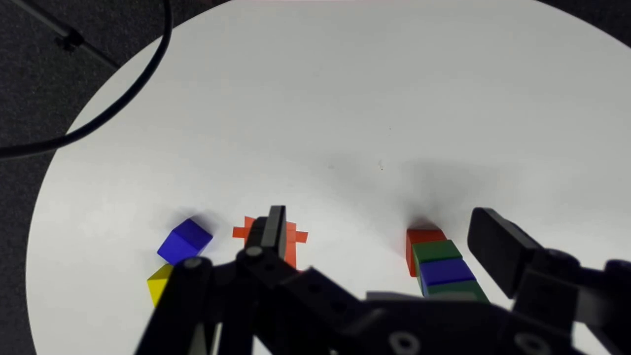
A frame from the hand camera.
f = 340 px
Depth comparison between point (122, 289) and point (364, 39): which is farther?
point (122, 289)
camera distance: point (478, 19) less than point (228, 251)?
Yes
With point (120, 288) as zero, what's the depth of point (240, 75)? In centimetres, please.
-11.7
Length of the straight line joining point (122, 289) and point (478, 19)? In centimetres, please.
68.8
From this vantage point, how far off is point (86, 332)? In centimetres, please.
62.7
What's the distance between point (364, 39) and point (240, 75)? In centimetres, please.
17.5
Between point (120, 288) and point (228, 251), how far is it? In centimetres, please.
22.1
